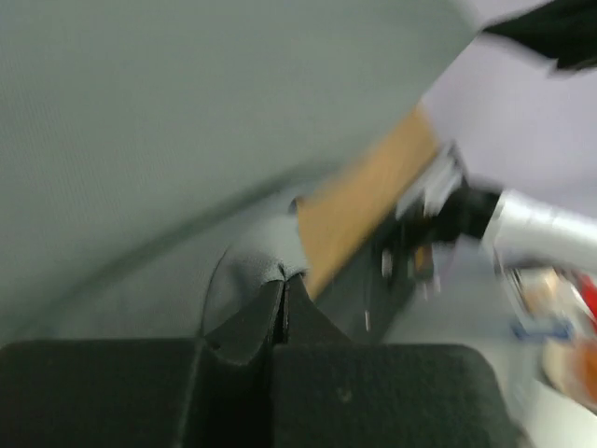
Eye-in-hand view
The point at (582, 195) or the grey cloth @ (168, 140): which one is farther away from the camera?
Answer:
the point at (582, 195)
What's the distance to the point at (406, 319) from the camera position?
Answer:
56.5 centimetres
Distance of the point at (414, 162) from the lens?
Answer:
69.8 centimetres
